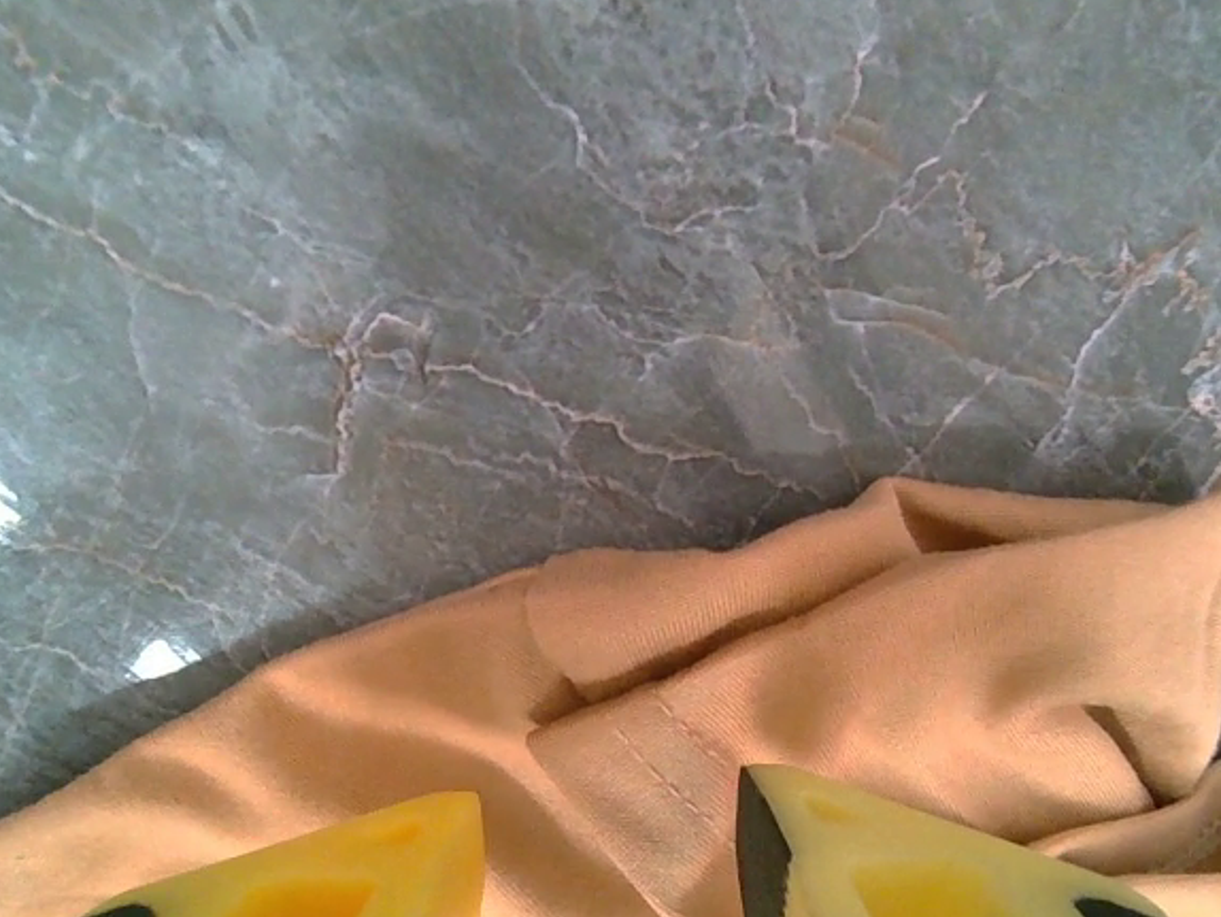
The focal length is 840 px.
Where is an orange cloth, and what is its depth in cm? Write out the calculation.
Location: (998, 660)
Opposite edges: (120, 753), (1216, 736)
Size in pixels = sqrt((1216 - 120)**2 + (753 - 736)**2) = 1096 px
Actual size ~ 13.8 cm
Depth = focal length * actual size / size in pixels = 840 * 13.8 / 1096 = 10.6 cm
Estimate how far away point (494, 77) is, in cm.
8.0
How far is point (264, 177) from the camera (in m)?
0.081
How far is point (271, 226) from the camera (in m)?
0.083
